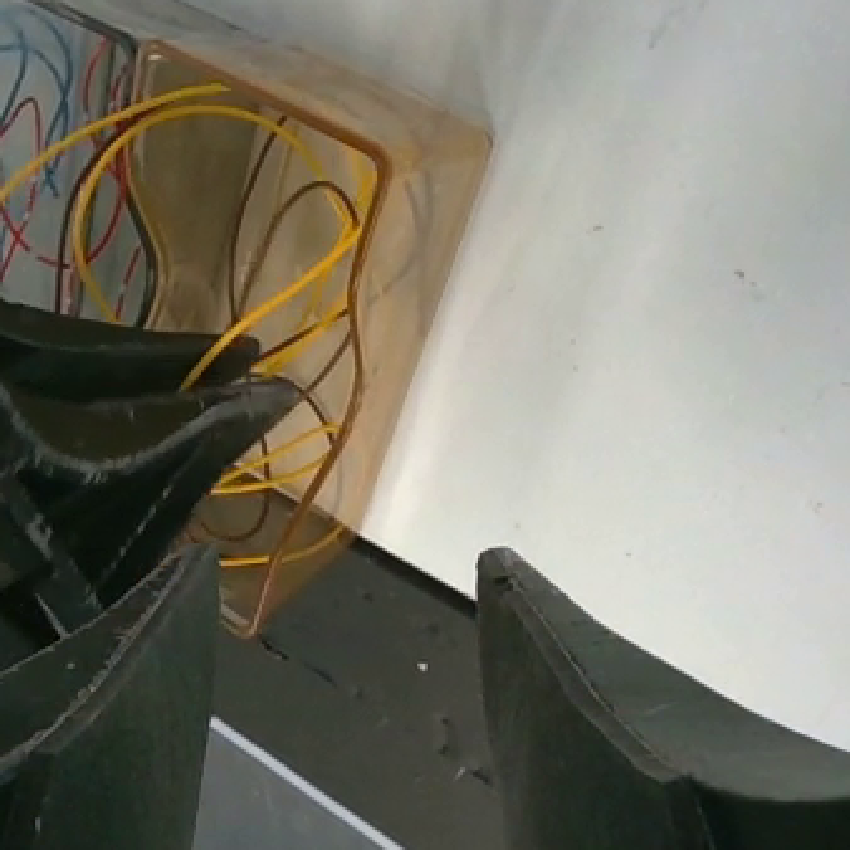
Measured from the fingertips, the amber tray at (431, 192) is 14.7 cm away.
